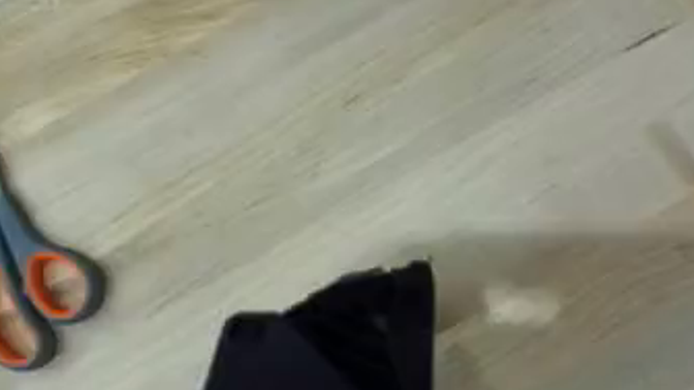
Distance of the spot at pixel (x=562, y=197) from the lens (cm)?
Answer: 41.8
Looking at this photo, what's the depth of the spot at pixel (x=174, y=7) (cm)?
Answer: 49.1
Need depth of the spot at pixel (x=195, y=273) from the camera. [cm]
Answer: 45.8
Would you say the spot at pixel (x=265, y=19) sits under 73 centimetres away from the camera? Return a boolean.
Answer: true
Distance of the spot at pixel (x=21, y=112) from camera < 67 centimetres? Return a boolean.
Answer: true
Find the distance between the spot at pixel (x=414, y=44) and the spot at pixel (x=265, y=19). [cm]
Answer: 9.4
